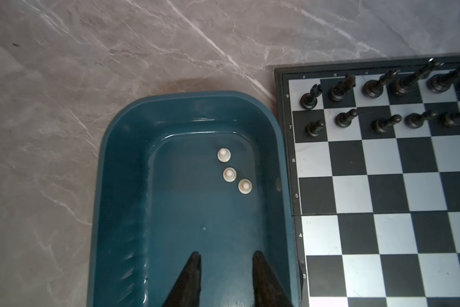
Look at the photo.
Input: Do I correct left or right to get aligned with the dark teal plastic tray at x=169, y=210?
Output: left
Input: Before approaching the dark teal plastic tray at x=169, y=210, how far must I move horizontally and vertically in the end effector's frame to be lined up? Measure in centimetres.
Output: left: 7, down: 6
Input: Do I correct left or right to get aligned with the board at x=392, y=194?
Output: right
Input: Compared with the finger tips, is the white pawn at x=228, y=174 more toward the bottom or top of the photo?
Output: top
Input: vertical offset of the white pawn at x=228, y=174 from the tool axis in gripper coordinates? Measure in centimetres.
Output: down: 2
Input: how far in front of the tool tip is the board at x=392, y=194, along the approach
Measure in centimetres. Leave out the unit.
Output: 9
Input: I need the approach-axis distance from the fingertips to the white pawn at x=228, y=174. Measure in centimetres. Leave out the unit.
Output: 12
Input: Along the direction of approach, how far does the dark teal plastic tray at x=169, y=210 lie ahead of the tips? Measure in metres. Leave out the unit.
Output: 0.10
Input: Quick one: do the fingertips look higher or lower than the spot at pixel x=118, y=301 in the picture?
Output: higher
